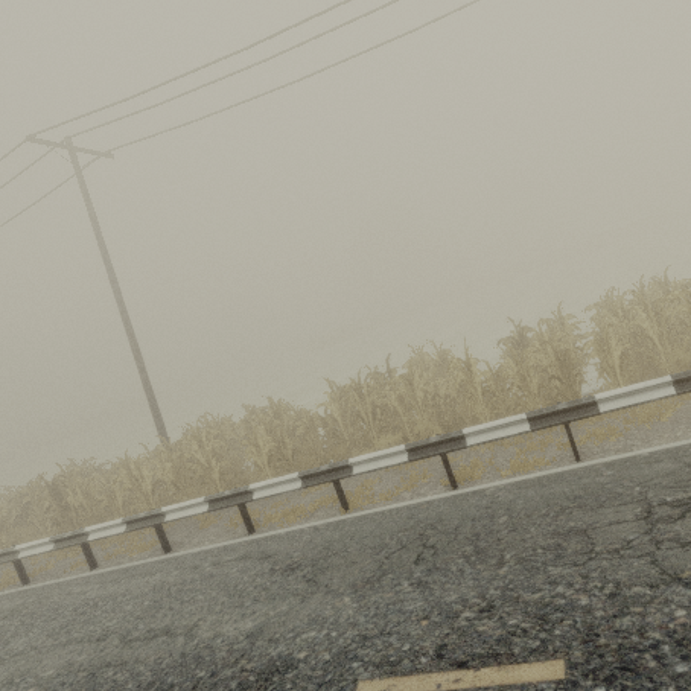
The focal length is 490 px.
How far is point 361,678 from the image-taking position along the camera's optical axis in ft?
14.4

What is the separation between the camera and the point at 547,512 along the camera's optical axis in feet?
19.0

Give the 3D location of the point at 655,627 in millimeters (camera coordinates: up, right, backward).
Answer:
(-2169, 2386, -3565)

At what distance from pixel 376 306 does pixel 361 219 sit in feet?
44.3

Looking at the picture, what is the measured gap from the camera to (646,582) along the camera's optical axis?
4.03 meters

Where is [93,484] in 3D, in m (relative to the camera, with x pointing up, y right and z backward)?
(-3.57, -6.37, -13.54)

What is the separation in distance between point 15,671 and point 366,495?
17.8 feet

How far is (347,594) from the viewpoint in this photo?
579cm

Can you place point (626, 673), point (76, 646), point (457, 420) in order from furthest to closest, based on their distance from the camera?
point (457, 420), point (76, 646), point (626, 673)

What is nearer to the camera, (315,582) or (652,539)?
(652,539)

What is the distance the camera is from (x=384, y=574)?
5889 millimetres

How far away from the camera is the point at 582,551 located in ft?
15.6

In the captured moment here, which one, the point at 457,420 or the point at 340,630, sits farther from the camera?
the point at 457,420

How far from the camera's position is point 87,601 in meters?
8.90

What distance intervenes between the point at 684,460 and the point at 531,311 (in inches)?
987

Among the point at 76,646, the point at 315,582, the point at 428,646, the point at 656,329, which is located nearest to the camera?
the point at 428,646

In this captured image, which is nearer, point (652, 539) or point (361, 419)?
point (652, 539)

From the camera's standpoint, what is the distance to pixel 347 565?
648 centimetres
